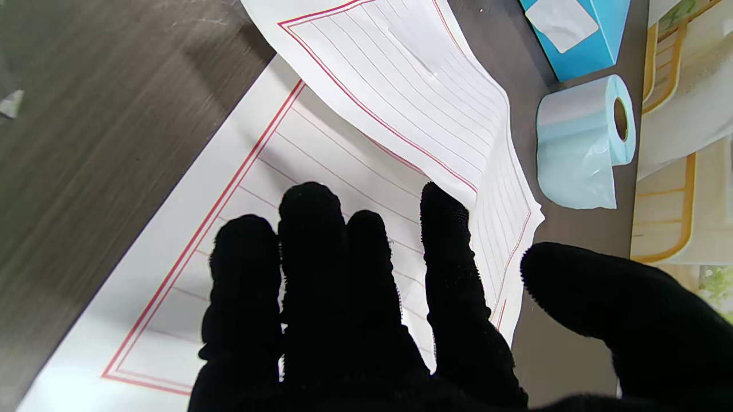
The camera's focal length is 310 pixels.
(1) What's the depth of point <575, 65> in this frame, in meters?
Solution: 0.341 m
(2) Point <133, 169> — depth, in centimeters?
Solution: 12.1 cm
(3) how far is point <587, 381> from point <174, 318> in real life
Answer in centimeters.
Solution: 43.0 cm
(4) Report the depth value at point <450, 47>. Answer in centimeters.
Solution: 24.4 cm
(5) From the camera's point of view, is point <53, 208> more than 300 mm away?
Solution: no
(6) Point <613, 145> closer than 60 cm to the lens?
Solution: yes
